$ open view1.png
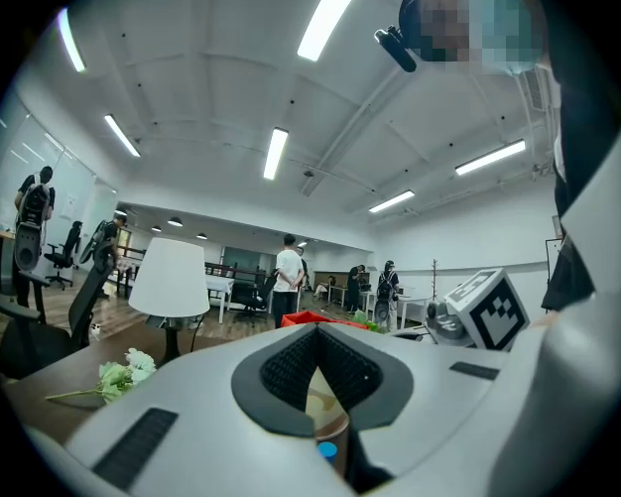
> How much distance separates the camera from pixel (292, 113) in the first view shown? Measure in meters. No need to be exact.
2.0
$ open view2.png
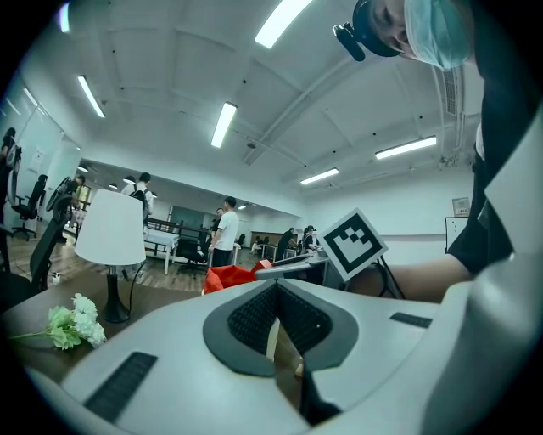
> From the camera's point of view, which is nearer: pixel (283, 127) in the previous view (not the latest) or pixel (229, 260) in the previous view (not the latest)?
pixel (283, 127) in the previous view (not the latest)
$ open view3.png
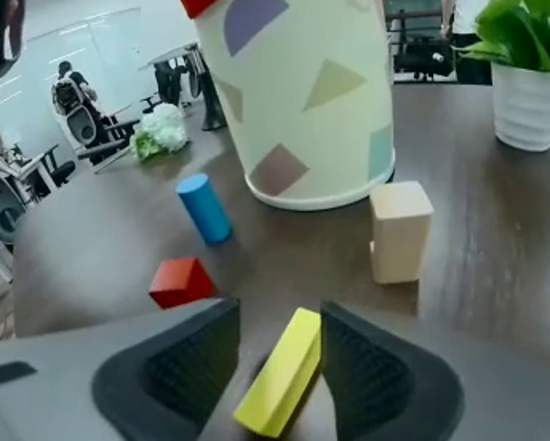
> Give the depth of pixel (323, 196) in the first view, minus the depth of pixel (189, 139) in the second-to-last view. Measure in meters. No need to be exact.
1.2
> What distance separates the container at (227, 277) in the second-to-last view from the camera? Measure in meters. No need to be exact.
0.3
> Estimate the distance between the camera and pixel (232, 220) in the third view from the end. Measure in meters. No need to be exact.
3.6
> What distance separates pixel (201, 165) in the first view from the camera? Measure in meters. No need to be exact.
3.2
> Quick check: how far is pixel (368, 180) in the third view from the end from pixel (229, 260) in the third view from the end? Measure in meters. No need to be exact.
4.9
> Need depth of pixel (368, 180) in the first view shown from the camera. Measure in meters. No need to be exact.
3.4
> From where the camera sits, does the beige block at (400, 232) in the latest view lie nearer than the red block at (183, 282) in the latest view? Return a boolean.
True
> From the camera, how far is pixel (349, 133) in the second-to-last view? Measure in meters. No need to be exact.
2.4
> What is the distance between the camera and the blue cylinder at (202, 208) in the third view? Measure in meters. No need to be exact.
0.2
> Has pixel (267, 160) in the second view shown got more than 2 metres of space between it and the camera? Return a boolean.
True
